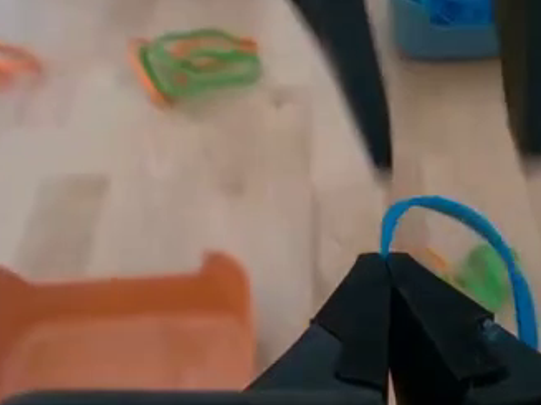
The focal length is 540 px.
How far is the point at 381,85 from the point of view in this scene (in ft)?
0.369

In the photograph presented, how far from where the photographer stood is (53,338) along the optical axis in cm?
31.6

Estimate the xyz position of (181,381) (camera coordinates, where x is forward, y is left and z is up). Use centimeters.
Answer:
(29.2, 4.6, -9.4)

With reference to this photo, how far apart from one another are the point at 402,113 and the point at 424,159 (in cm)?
4.5

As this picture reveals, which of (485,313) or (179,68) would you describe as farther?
(179,68)

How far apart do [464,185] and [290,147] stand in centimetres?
12.2

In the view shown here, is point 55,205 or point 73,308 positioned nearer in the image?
point 73,308

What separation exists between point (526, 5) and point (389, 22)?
32.6cm

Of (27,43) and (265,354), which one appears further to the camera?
(27,43)

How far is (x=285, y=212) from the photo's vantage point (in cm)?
34.8

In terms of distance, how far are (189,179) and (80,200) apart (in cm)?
7.4

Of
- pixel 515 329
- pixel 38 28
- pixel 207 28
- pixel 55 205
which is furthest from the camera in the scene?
pixel 38 28

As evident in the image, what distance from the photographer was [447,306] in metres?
0.077

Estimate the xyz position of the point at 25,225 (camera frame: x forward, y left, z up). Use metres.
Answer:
(0.370, 0.158, -0.015)

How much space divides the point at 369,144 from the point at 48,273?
28.6cm

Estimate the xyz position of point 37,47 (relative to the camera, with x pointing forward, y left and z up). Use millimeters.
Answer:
(477, 196, 132)

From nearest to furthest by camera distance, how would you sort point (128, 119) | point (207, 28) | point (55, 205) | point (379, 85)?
point (379, 85), point (55, 205), point (128, 119), point (207, 28)

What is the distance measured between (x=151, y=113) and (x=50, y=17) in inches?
6.63

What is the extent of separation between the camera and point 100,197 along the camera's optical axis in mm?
375

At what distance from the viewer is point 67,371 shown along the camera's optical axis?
30.4 cm

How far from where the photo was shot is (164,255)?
13.44 inches

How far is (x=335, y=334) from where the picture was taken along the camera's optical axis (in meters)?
0.070

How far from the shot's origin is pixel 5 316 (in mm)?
302
